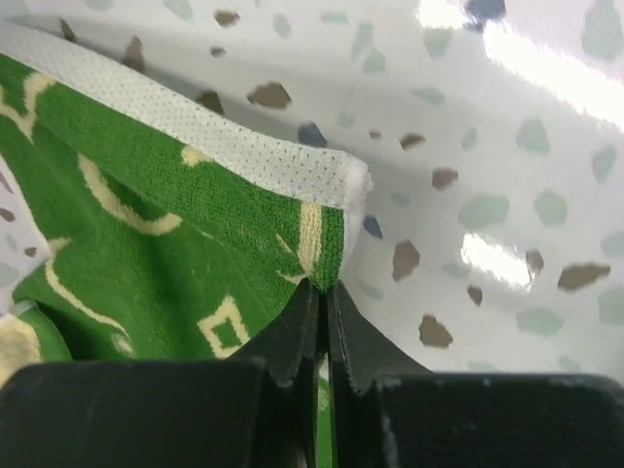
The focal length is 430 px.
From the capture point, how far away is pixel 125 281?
0.223 m

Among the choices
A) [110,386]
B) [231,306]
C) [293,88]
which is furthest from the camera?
[231,306]

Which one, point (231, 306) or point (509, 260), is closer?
point (509, 260)

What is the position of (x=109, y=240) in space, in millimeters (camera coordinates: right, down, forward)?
(-101, 3, 216)

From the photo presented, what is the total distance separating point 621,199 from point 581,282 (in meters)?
0.038

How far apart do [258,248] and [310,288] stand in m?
0.037

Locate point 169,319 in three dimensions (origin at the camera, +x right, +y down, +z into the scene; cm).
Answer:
(-7.7, 4.7, 23.4)

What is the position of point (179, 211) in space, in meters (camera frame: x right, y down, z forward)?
(-0.053, -0.009, 0.175)

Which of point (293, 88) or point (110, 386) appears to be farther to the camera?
point (293, 88)

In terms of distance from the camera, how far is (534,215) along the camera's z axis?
0.172m

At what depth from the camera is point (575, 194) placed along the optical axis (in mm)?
165

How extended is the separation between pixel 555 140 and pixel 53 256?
24.8cm

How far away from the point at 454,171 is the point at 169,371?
0.528 ft

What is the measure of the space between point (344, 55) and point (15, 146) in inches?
6.96

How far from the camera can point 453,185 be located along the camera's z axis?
0.579ft

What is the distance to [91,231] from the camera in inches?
8.64

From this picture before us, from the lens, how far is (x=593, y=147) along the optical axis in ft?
0.514

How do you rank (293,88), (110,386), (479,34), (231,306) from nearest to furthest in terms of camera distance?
1. (110,386)
2. (479,34)
3. (293,88)
4. (231,306)

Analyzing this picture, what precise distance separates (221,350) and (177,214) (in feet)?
0.318

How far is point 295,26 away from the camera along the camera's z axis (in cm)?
17.1

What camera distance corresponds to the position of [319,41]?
0.170 metres

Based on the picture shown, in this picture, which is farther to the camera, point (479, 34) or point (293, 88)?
point (293, 88)

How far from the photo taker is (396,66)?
6.54 inches
